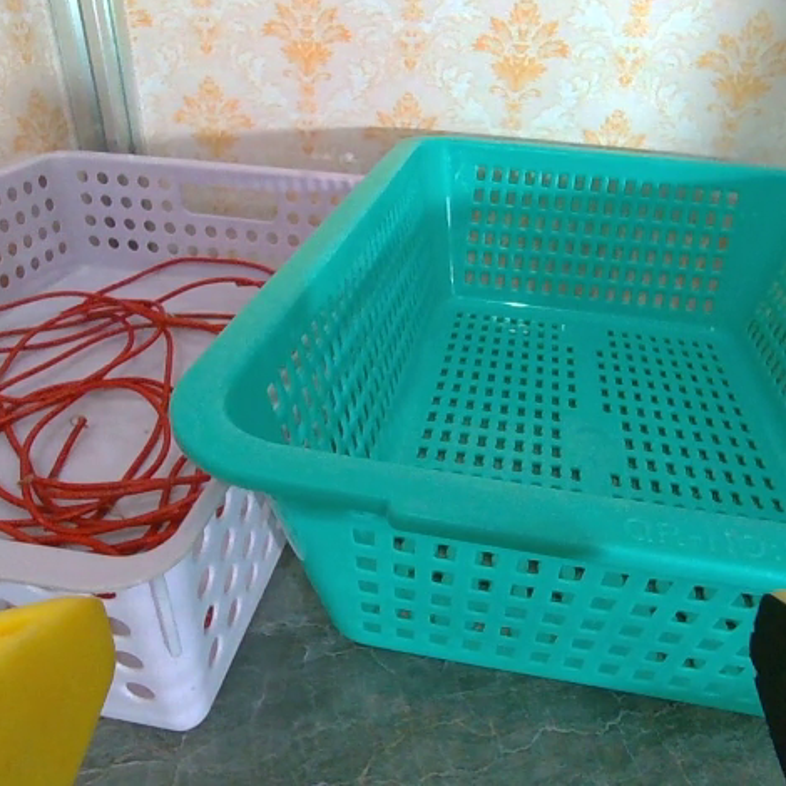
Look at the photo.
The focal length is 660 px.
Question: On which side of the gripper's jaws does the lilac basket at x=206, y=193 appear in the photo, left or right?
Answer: left

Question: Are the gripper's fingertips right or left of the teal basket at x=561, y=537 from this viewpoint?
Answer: left

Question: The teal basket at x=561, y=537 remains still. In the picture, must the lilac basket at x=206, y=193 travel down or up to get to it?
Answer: down

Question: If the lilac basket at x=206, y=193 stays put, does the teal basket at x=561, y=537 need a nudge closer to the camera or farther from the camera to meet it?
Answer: farther

